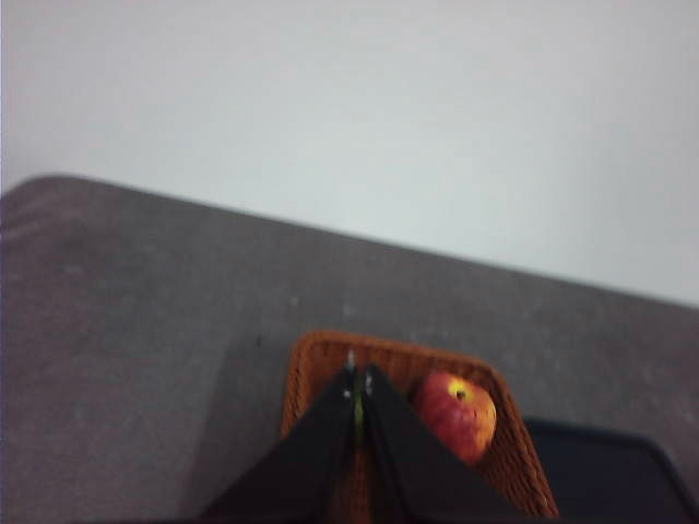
> farther from camera: pixel (x=365, y=391) than pixel (x=511, y=374)? Return a boolean.
false
> Is the distance from the camera to pixel (x=392, y=335) smaller than the distance from the camera to the red-yellow apple? Return a boolean.
false
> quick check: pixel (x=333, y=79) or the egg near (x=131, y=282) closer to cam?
No egg in view, so I can't say.
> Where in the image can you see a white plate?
This image doesn't seem to have a white plate in it.
> How far would I have to move to get from the basket near (x=311, y=366) to pixel (x=60, y=129) in a straight line? (in millimetres)
512 mm
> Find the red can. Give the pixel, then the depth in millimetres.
This image doesn't seem to have a red can in it.
